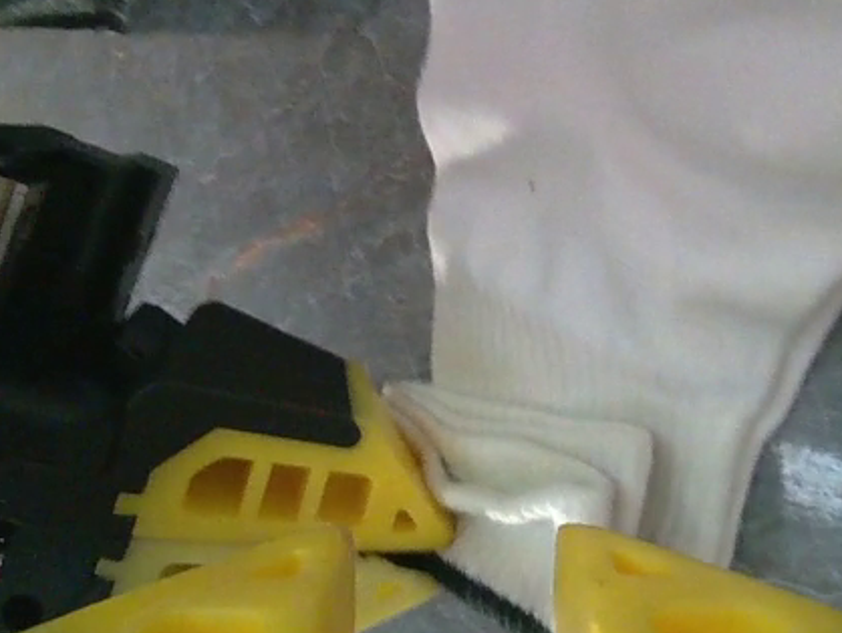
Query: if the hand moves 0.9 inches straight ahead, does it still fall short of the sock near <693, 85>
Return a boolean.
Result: True
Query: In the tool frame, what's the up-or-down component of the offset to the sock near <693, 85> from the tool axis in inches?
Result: Up by 1.8 inches
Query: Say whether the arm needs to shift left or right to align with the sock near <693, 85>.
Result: Right
